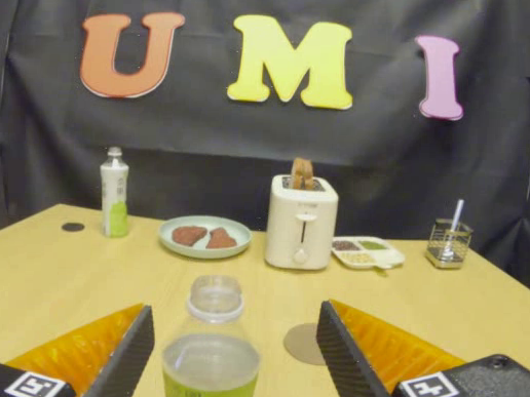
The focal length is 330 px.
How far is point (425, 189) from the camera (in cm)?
82.6
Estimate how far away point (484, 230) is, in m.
0.829
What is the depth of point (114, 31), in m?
0.838
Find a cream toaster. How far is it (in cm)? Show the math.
Location: (301, 207)
Edge pixels: (268, 219), (334, 225)
Apparent size = √((334 - 268)² + (225 - 219)²) = 66 px
Physical size ≈ 11.8 cm
Depth = focal length · physical size / apparent size = 330 · 11.8 / 66 = 59.0 cm
